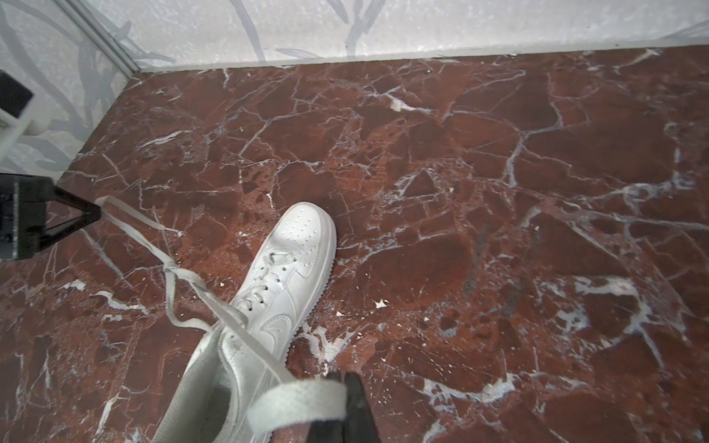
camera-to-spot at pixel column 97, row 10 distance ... 605 mm
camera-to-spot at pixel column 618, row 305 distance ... 297 mm
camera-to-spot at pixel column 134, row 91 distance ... 653 mm
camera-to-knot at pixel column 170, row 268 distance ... 410 mm
